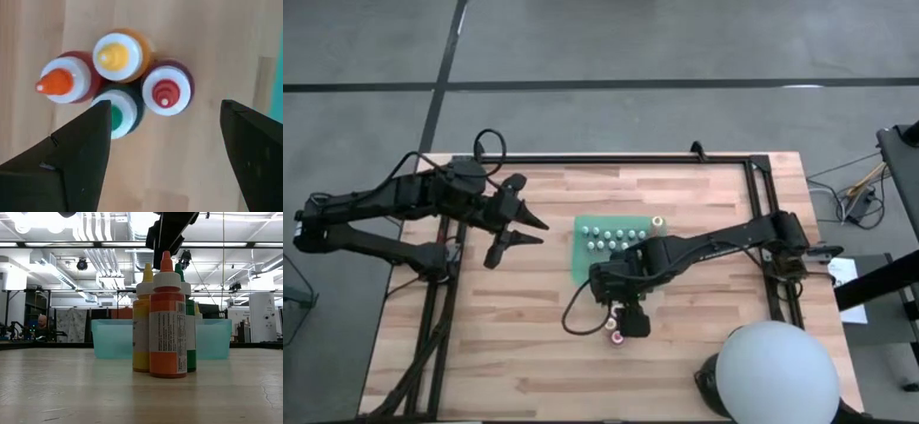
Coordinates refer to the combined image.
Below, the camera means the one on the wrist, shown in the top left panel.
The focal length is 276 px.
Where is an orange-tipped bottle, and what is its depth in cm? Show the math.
Location: (64, 80)
Edges: (56, 59), (78, 102)
Size in the image = √((78 − 56)² + (102 − 59)²) = 48 px
True size ≈ 2.8 cm
Distance from the camera = focal length × true size ÷ size in the image = 276 × 2.8 ÷ 48 = 16.1 cm
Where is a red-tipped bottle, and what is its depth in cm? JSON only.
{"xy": [167, 88], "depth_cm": 15.1}
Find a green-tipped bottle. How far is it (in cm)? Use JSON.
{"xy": [119, 112], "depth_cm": 15.6}
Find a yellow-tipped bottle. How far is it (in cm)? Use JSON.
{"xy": [120, 55], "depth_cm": 15.0}
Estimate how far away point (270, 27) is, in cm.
23.5
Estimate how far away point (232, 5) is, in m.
0.238
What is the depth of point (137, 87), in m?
0.176
